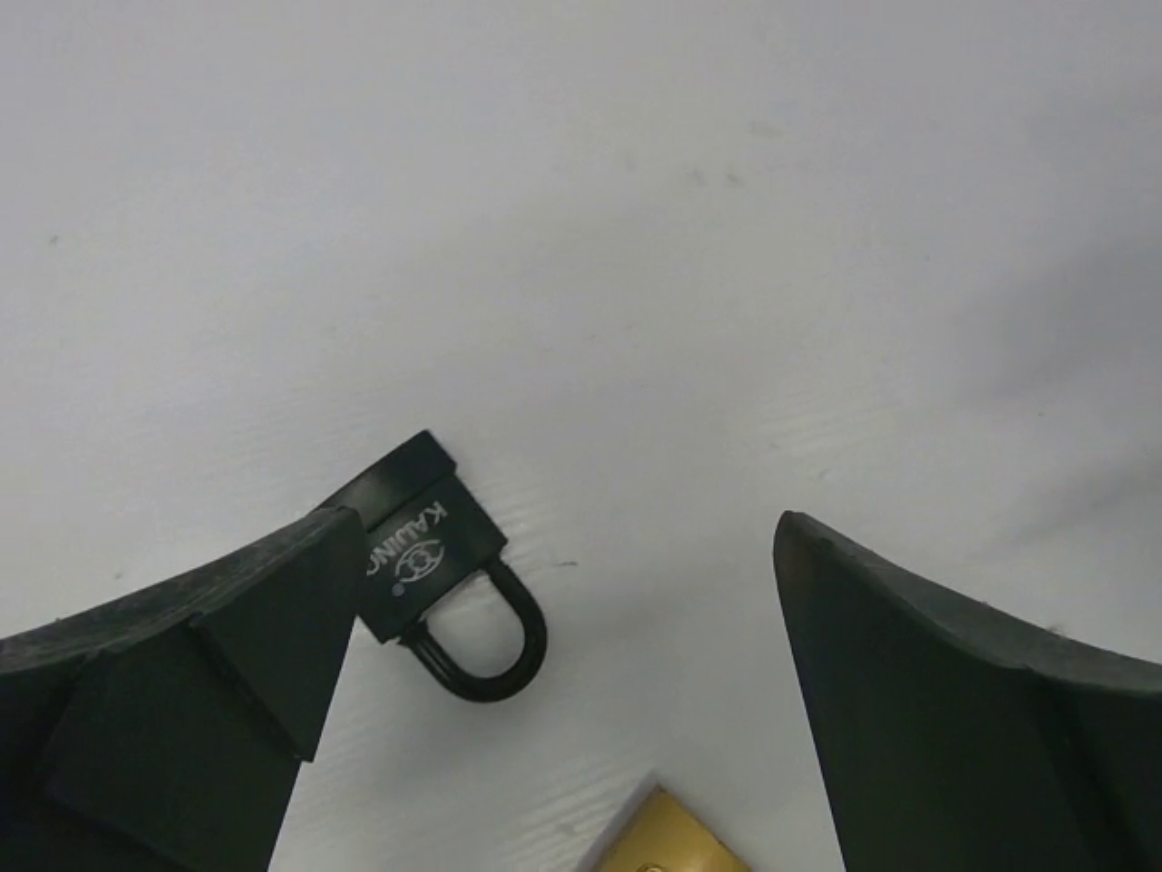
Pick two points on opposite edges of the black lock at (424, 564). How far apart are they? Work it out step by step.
Actual span ≈ 8.7 cm
Endpoints: (363, 473), (512, 695)
Span in pixels = √((512 - 363)² + (695 - 473)²) = 267 px
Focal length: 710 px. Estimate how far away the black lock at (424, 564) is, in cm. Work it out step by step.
Depth = focal length · actual span / span in pixels = 710 · 8.7 / 267 = 23.1 cm
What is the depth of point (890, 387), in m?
0.297
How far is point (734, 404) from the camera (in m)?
0.283
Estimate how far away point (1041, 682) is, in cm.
6.2
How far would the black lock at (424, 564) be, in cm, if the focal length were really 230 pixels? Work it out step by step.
Depth = focal length · actual span / span in pixels = 230 · 8.7 / 267 = 7.5 cm
